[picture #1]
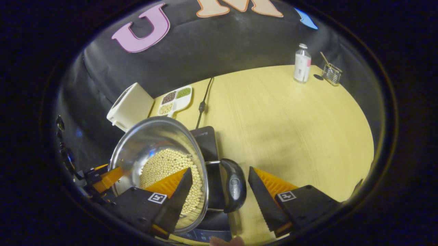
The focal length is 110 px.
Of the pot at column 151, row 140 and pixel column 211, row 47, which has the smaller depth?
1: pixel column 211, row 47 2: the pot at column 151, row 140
2
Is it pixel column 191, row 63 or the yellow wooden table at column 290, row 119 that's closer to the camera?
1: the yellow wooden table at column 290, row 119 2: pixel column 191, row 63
1
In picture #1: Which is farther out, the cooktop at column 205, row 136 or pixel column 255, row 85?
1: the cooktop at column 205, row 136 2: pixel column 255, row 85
2
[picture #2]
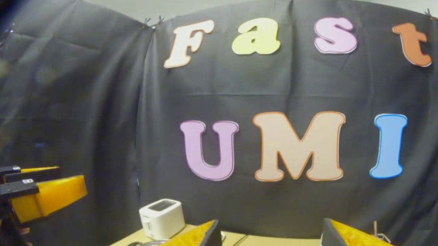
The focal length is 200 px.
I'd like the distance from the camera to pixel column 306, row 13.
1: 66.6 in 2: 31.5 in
2
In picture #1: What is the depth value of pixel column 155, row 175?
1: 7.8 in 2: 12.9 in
1
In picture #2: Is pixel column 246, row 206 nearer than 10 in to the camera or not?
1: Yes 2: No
2
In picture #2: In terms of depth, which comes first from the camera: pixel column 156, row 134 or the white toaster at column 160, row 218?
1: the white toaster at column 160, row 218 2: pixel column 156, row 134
1
